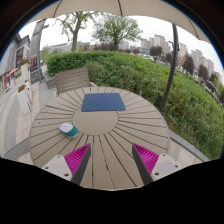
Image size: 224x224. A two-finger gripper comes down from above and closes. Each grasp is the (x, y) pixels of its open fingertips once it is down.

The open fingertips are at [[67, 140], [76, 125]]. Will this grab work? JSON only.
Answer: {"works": true}

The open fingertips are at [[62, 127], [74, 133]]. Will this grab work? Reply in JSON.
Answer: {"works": false, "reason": "too_narrow"}

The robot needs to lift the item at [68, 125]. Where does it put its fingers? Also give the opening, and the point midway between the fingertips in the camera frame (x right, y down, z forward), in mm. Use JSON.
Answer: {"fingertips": [[68, 140], [72, 124]], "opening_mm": 86, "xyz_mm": [-177, 86, 336]}

